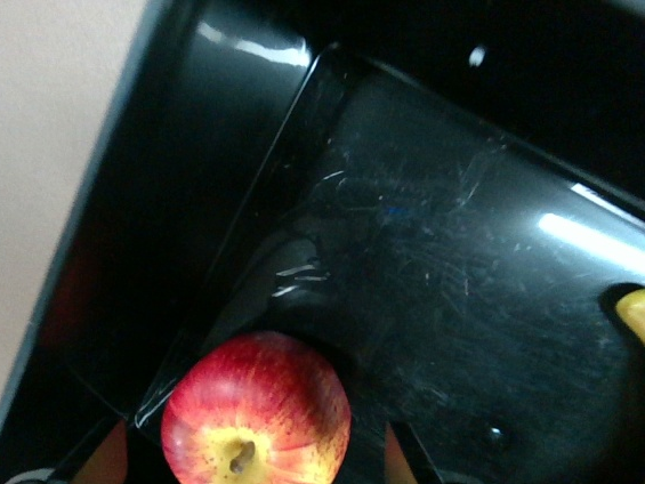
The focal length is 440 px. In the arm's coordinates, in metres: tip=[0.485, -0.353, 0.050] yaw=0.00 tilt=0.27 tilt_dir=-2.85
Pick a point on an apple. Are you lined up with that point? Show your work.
Apple: at (255, 427)
Where the gripper would land: (255, 446)
Error right in the picture ≈ 0.004 m
Error up in the picture ≈ 0.014 m
Picture right, in the arm's axes = (cos(yaw), sin(yaw)) = (cos(0.00), sin(0.00)) = (1.000, 0.000)
Picture up, in the arm's axes = (-sin(yaw), cos(yaw)) = (0.000, 1.000)
Move = error right × picture right + error up × picture up = 0.004 × (1.000, 0.000) + 0.014 × (0.000, 1.000) = (0.004, 0.014) m
Goal = tip + move = (0.485, -0.353) + (0.004, 0.014) = (0.489, -0.339) m
Length of the move = √(0.004² + 0.014²) = 0.015 m
Lined up (within 0.02 m)? 0.015 < 0.02, so yes
